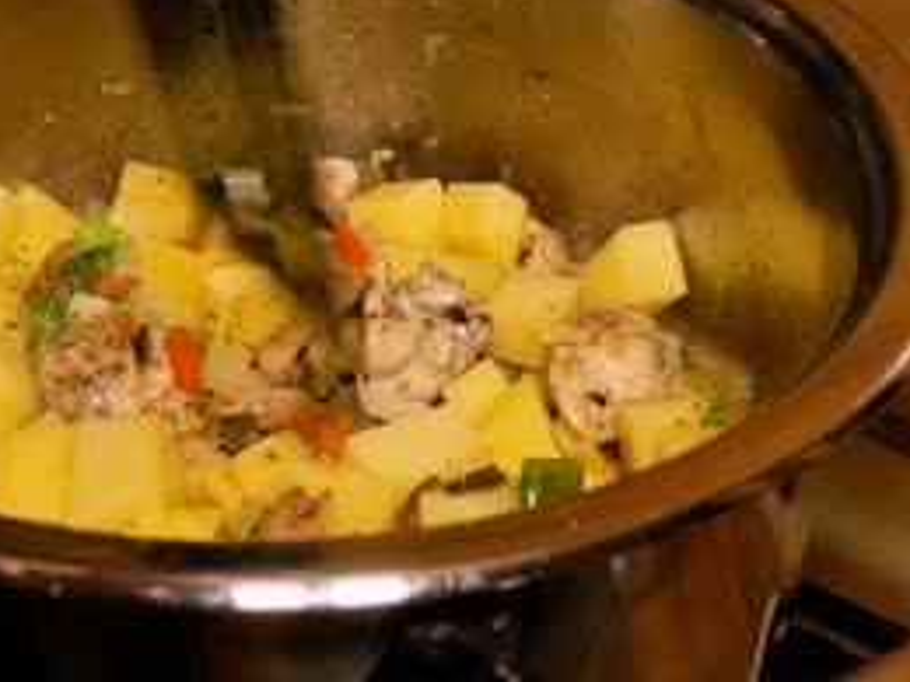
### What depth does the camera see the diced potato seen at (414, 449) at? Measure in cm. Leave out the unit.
49.8

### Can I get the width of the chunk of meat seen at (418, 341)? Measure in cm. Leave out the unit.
2.4

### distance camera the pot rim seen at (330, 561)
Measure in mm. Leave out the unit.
392

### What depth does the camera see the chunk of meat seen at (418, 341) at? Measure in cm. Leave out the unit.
52.3

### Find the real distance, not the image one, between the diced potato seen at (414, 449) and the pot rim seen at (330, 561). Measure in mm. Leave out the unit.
107

